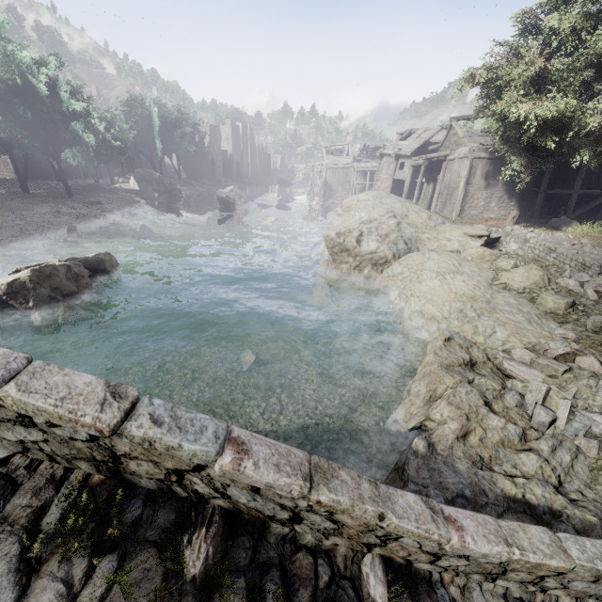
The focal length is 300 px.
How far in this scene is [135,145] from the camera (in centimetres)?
4247

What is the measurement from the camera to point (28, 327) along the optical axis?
1005 centimetres

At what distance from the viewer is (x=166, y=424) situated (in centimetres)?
211

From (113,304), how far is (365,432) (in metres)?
11.9

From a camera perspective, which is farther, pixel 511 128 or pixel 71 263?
pixel 511 128

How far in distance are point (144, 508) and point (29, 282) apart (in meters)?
10.5

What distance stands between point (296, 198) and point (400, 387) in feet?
182

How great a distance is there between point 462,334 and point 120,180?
43868 mm

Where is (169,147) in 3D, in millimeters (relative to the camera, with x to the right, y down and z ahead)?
(-19481, -22833, 44688)

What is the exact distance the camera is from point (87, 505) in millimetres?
2080

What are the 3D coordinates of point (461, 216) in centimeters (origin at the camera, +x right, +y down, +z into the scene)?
(1389, -729, 2608)

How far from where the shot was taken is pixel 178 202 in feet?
129

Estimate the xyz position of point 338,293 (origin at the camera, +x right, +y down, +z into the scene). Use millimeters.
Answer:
(1754, -377, 14211)

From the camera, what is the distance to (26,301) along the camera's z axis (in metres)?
9.67

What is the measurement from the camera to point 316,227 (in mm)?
33094

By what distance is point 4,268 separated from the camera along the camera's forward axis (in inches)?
558

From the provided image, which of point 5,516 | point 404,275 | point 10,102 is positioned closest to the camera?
point 5,516

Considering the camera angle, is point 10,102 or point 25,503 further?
point 10,102

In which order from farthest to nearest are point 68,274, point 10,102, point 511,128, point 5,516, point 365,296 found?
point 10,102
point 511,128
point 365,296
point 68,274
point 5,516

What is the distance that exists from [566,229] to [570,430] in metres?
19.1

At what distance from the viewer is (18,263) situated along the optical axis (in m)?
14.8

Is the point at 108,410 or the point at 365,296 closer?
the point at 108,410

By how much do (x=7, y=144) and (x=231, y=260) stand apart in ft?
74.1
